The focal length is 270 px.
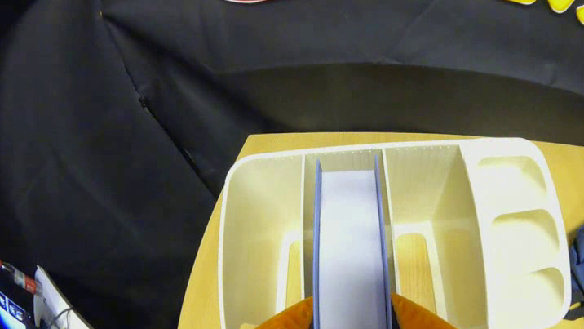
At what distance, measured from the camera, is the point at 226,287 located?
0.707 ft

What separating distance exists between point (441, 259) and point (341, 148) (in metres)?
0.233

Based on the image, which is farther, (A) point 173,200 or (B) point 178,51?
(A) point 173,200

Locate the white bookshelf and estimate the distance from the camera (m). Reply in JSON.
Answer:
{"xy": [254, 237], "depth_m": 0.295}

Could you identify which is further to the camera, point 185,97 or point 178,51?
point 185,97

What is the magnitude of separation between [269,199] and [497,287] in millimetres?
271

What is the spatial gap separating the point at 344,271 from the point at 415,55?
39.7cm

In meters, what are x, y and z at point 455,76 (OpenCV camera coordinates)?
(0.263, -0.181, 0.351)

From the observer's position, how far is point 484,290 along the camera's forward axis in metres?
0.151

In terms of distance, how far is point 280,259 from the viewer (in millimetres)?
345

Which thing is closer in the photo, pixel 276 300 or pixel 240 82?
pixel 276 300

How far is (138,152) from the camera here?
0.575 m

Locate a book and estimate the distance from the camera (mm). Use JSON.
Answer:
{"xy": [352, 286], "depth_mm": 107}

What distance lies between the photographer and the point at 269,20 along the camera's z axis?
37.7 centimetres

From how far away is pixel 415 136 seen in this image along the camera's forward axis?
0.477m

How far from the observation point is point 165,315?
2.223 feet

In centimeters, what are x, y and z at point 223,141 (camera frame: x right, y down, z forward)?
(-17.7, -6.8, 64.9)

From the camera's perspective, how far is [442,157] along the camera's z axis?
234 mm

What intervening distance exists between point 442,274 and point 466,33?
1.391 feet
